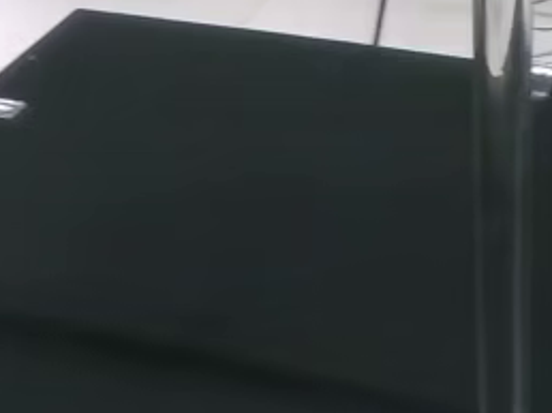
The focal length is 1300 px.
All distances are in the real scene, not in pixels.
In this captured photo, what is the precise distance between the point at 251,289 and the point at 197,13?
2.019 metres

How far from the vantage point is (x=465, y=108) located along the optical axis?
2.655 ft

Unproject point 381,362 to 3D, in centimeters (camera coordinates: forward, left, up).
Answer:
(61.5, -4.9, -7.3)

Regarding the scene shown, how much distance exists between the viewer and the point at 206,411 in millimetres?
594

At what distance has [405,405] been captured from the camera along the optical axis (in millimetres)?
591

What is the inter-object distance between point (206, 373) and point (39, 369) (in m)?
0.079

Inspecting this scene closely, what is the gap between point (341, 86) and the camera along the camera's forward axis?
83.8 centimetres

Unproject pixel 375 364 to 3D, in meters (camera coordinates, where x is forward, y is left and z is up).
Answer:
(0.614, -0.046, -0.073)

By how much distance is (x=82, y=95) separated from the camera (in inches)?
33.31

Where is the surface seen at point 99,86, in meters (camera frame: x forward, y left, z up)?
(0.853, 0.115, 0.078)

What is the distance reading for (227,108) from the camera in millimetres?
824

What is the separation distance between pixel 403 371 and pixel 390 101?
25.4 centimetres

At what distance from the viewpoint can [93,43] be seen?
0.907 meters

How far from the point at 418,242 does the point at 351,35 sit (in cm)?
187.3

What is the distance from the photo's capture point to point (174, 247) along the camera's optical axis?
699 millimetres

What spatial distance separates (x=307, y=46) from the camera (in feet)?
2.915

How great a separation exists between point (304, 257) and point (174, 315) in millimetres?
78
